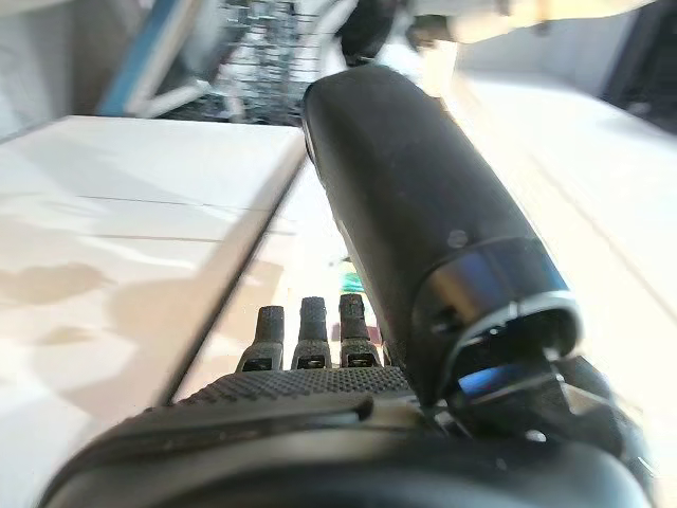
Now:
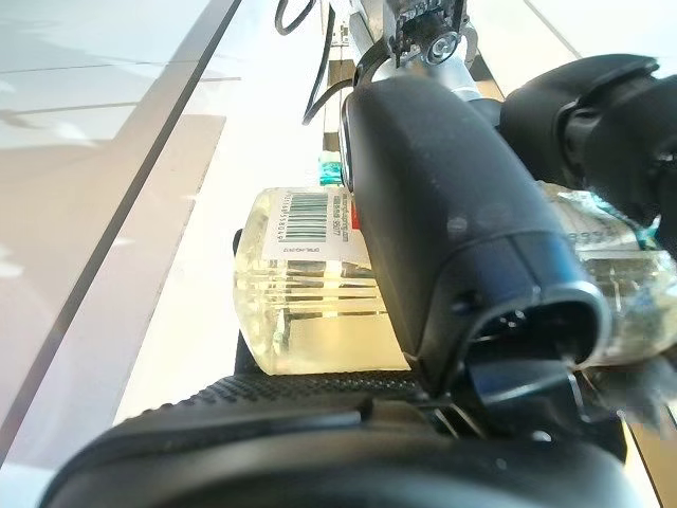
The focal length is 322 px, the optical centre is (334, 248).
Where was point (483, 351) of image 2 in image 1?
on the gripper
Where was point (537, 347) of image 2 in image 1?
on the gripper
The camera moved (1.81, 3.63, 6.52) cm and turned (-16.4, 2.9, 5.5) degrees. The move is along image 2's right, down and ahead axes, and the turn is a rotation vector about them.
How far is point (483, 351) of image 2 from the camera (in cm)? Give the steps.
Same point in image 1: it moves with the camera, so can't triangulate
Estimated depth ≈ 5.3 cm
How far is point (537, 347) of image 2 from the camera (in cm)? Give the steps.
Same point in image 1: it moves with the camera, so can't triangulate
Estimated depth ≈ 5.2 cm
